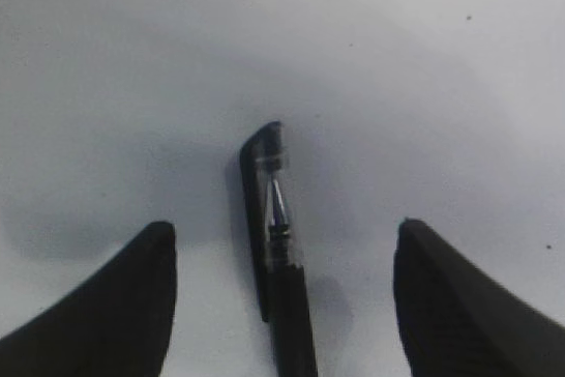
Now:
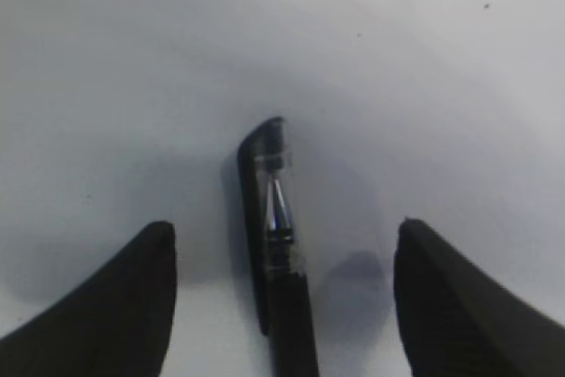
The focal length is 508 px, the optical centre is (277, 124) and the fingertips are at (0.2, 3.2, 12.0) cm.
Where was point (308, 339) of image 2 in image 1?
[306, 328]
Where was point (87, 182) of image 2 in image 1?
[99, 173]
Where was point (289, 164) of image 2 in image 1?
[287, 165]
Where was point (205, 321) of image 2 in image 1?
[207, 303]
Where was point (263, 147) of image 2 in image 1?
[263, 150]
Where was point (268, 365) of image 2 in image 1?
[268, 350]
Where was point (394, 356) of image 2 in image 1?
[384, 344]
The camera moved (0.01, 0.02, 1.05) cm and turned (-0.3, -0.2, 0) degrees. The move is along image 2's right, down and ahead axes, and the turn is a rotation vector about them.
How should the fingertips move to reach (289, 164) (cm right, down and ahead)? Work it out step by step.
In image 1: (287, 165)
Lens distortion: small
Without the rotation = (287, 165) rotated by (0.3, 0.2, 0) degrees = (289, 162)
Disparity in y = 162 − 164 = -2 px, too small to triangulate
Depth ≈ 12.5 cm
Right of the camera = (x − centre x) × depth ÷ focal length = (289 − 277) × 12.5 ÷ 508 = 0.3 cm
Down from the camera = (y − centre y) × depth ÷ focal length = (164 − 124) × 12.5 ÷ 508 = 1.0 cm
From the fingertips = (right, down, depth) − fingertips = (0.3, 1.0, 12.5) − (0.2, 3.2, 12.0) = (0.1, -2.2, 0.5) cm
Between the fingers? no
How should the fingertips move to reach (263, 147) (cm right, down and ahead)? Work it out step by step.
In image 1: (263, 150)
Lens distortion: small
Without the rotation = (263, 150) rotated by (0.3, 0.2, 0) degrees = (265, 147)
Disparity in x = 265 − 263 = 2 px, too small to triangulate
Depth ≈ 12.1 cm
Right of the camera = (x − centre x) × depth ÷ focal length = (263 − 277) × 12.1 ÷ 508 = -0.3 cm
Down from the camera = (y − centre y) × depth ÷ focal length = (147 − 124) × 12.1 ÷ 508 = 0.5 cm
From the fingertips = (right, down, depth) − fingertips = (-0.3, 0.5, 12.1) − (0.2, 3.2, 12.0) = (-0.5, -2.7, 0.1) cm
Between the fingers? no
